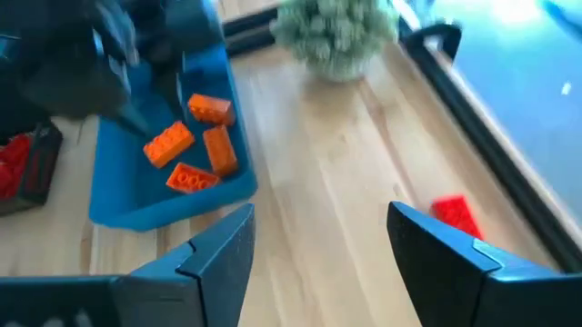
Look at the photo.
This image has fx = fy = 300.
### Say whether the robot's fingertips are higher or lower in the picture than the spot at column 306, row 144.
Lower

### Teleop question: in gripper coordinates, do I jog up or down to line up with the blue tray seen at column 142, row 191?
Down

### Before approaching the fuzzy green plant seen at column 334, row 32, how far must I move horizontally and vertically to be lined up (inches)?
Right by 1.3 inches and up by 3.1 inches

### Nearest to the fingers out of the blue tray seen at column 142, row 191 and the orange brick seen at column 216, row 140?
The orange brick

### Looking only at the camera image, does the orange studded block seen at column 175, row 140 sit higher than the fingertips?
Yes

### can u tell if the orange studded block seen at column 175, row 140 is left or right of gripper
Left

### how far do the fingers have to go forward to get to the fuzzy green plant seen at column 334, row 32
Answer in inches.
About 10.9 inches

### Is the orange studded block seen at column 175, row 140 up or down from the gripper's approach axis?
Down

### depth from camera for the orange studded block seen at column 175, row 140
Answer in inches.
About 16.3 inches

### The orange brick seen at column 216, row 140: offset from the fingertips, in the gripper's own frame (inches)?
Left by 4.7 inches, down by 2.2 inches and forward by 11.4 inches

